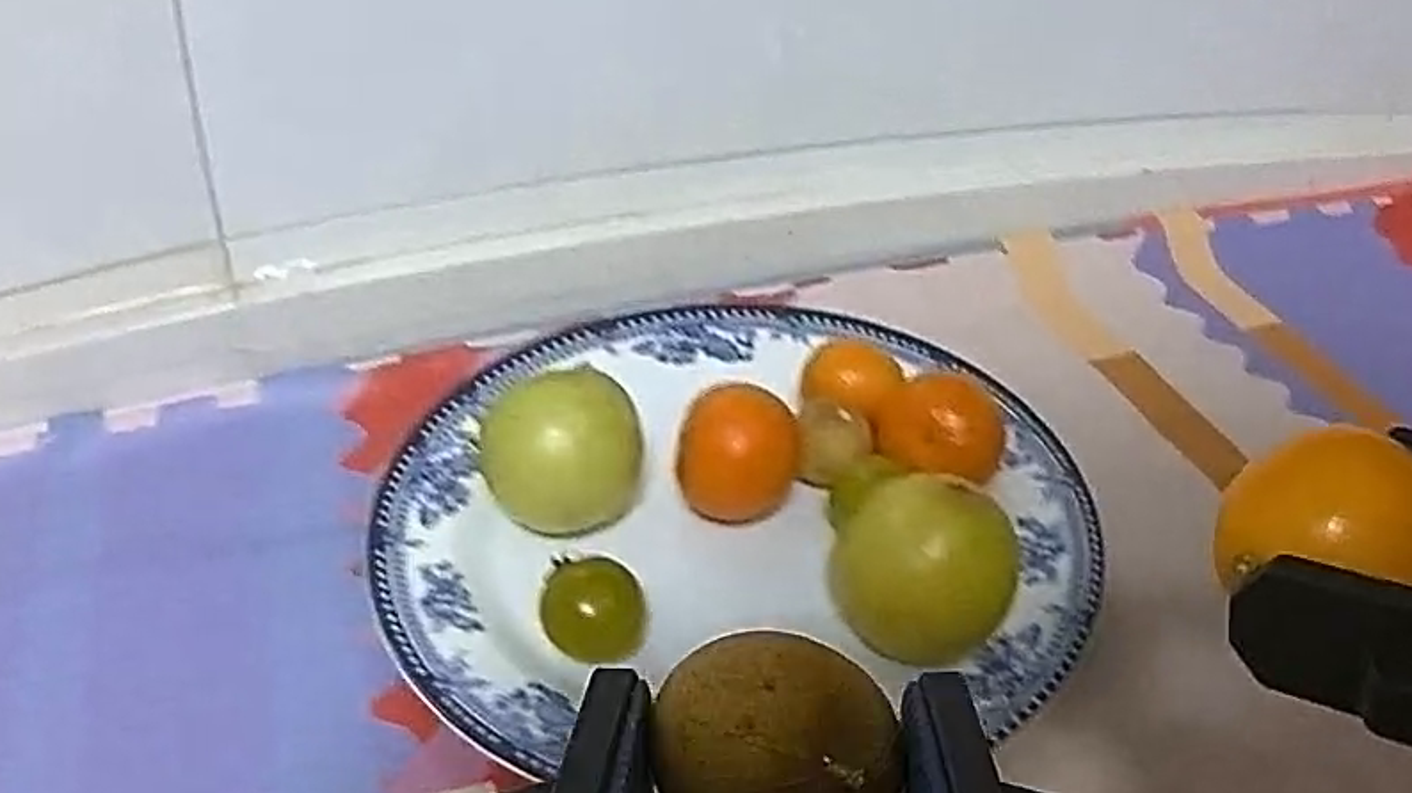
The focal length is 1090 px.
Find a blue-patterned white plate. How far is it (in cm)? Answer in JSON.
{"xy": [433, 598], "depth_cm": 29.2}
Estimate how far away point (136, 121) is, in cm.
31.5
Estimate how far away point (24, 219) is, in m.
0.32
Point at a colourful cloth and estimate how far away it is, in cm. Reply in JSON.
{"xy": [112, 642], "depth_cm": 28.1}
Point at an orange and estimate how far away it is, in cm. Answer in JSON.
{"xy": [1325, 509], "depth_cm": 13.4}
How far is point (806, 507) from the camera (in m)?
0.34
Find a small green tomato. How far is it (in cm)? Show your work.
Location: (593, 607)
Opposite edges: (539, 619), (646, 603)
Span in pixels = √((646 - 539)² + (619 - 603)²) = 108 px
True span ≈ 2.9 cm
Distance = focal length × true span / span in pixels = 1090 × 2.9 / 108 = 29.3 cm
